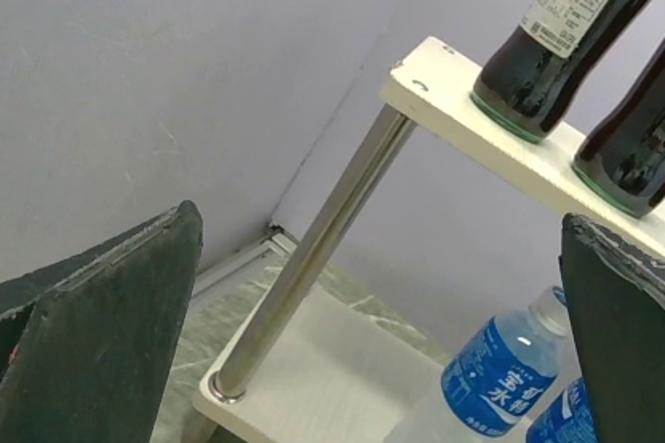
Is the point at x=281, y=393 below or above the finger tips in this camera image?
In the camera image, the point at x=281, y=393 is below the finger tips.

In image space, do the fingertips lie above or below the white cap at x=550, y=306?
The fingertips appear above the white cap at x=550, y=306 in the image.

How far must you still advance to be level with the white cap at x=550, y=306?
I'd say 111 mm.

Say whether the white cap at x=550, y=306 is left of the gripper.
No

